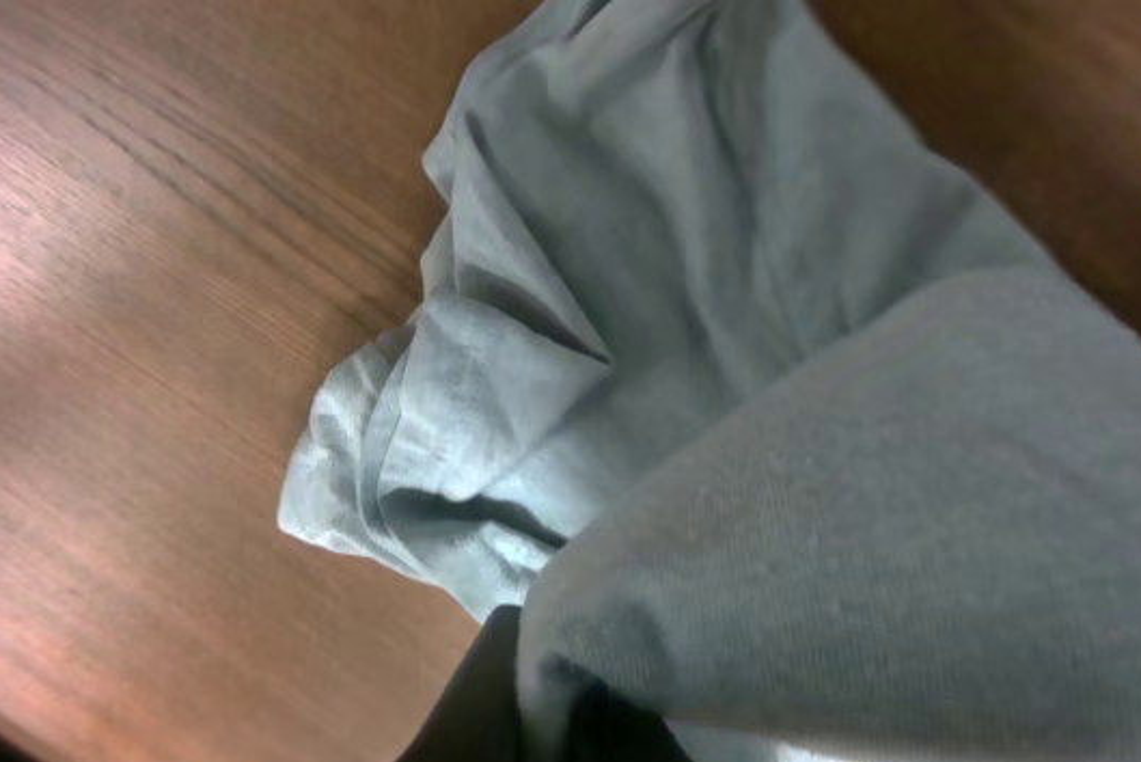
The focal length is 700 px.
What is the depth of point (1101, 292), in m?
0.196
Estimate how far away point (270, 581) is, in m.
0.291
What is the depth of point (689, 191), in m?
0.202
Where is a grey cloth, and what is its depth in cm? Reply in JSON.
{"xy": [708, 206], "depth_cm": 20.2}
